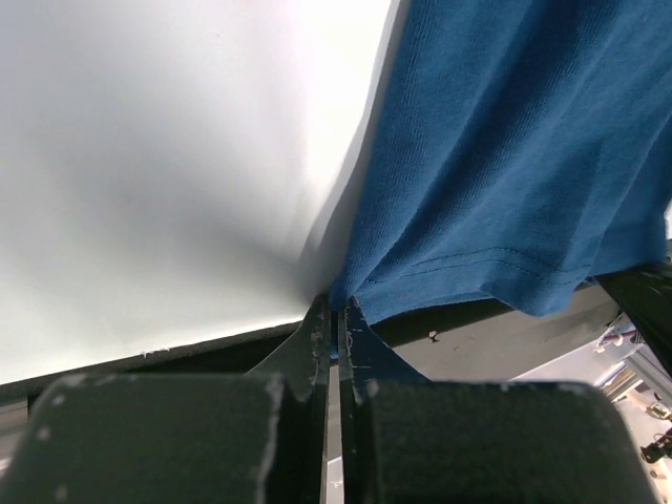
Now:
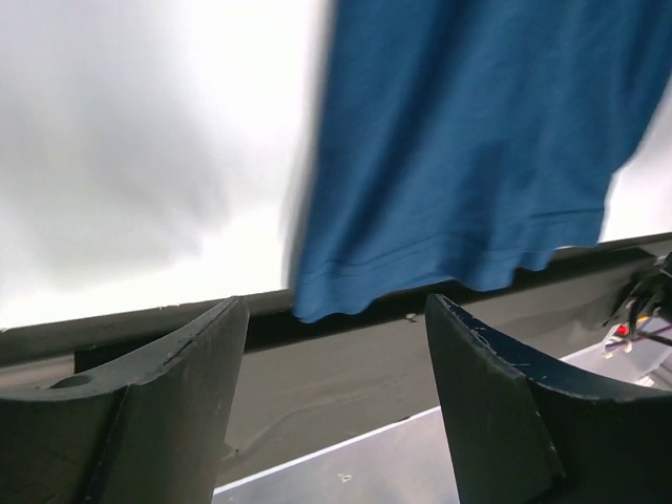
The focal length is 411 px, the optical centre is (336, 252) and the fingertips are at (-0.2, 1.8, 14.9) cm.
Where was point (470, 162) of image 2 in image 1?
[556, 164]
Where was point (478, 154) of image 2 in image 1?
[566, 156]
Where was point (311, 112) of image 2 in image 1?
[374, 99]
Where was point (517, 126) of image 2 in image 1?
[622, 122]
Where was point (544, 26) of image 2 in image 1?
out of view
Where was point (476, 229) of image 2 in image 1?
[543, 245]
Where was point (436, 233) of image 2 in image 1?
[490, 247]
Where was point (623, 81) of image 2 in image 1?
out of view
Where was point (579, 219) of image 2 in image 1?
[637, 233]
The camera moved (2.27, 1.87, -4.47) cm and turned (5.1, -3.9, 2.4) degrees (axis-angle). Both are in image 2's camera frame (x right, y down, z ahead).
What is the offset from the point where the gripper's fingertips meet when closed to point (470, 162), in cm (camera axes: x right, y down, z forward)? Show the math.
Match in image 1: (556, 164)
Lens distortion: small
Without the rotation = (556, 164) rotated by (-5.1, 3.9, -2.4) degrees = (586, 189)
Disparity in x = 586 - 470 = 116 px
Pixels from centre = 586 - 336 = 250 px
Depth = (focal length * move right - pixels from centre * move ahead) / disparity = (411 * 2.27 - 250 * (-4.47)) / 116 = (932.97 - (-1117.5)) / 116 = 2050.47 / 116 = 17.7 cm
Right of the camera = (x - centre x) * depth / focal length = (470 - 336) * 17.7 / 411 = 5.8 cm
Down from the camera = (y - centre y) * depth / focal length = (162 - 252) * 17.7 / 411 = -3.9 cm
From the fingertips = (right, down, depth) - fingertips = (5.8, -3.9, 17.7) - (-0.2, 1.8, 14.9) = (6.0, -5.7, 2.8) cm
Is that point where the fingertips would close? no
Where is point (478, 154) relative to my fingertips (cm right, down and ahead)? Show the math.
Match in image 1: (566, 156)
Lens distortion: small
Without the rotation = (566, 156) rotated by (-5.1, 3.9, -2.4) degrees = (596, 180)
Disparity in x = 596 - 478 = 118 px
Pixels from centre = 596 - 336 = 260 px
Depth = (focal length * move right - pixels from centre * move ahead) / disparity = (411 * 2.27 - 260 * (-4.47)) / 118 = (932.97 - (-1162.2)) / 118 = 2095.17 / 118 = 17.8 cm
Right of the camera = (x - centre x) * depth / focal length = (478 - 336) * 17.8 / 411 = 6.1 cm
Down from the camera = (y - centre y) * depth / focal length = (154 - 252) * 17.8 / 411 = -4.2 cm
From the fingertips = (right, down, depth) - fingertips = (6.1, -4.2, 17.8) - (-0.2, 1.8, 14.9) = (6.3, -6.0, 2.9) cm
Is that point where the fingertips would close? no
